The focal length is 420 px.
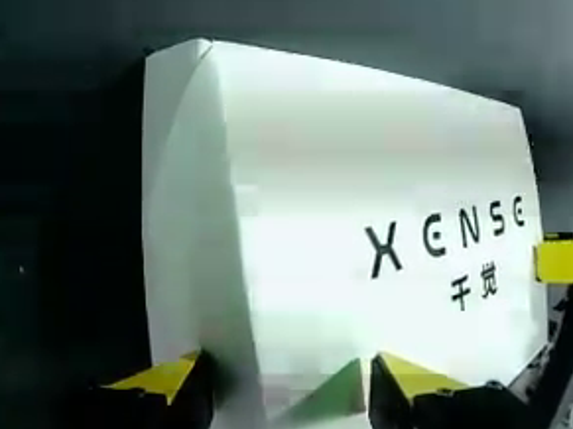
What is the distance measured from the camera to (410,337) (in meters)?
0.127

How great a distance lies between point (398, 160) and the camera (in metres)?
0.127

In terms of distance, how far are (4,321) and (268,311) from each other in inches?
3.69

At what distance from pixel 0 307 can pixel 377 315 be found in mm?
121

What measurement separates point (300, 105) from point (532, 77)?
0.308 meters

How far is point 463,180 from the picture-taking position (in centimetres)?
15.3

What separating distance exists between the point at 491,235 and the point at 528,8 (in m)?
0.255

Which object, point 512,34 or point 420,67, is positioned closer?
point 420,67

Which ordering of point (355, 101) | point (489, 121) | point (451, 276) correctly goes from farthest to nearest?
point (489, 121)
point (451, 276)
point (355, 101)

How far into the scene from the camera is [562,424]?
55.35 inches

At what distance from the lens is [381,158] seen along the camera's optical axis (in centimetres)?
12.1

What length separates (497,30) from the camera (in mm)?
255

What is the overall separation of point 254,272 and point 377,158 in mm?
52

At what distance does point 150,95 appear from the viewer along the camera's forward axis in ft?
0.395

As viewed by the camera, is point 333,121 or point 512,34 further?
point 512,34

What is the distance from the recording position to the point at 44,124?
111mm

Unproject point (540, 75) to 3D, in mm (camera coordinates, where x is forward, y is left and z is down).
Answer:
(318, -235, -128)

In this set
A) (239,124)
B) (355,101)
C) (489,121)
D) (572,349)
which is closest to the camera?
(239,124)

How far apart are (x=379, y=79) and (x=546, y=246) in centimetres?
13.3

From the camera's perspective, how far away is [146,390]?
86 mm

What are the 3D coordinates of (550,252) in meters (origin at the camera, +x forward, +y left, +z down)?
(0.182, -0.135, 0.020)

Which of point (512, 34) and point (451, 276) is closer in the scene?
point (451, 276)

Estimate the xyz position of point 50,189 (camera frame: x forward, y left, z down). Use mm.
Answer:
(117, 75, -8)
